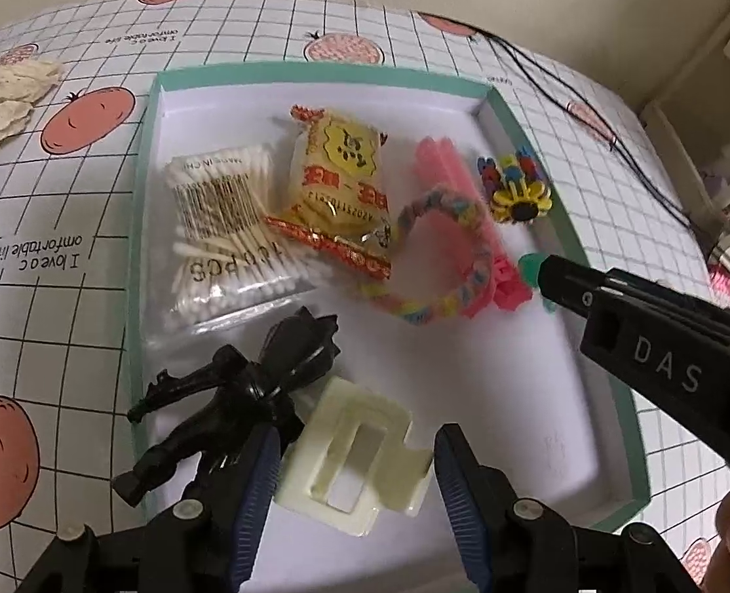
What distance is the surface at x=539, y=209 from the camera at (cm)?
21.8 cm
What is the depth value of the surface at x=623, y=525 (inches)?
5.9 in
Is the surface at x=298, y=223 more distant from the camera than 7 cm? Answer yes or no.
yes
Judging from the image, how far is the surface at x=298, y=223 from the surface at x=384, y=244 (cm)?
3.7 cm
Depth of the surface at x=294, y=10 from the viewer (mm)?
300 mm
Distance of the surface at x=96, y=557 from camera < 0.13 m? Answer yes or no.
yes
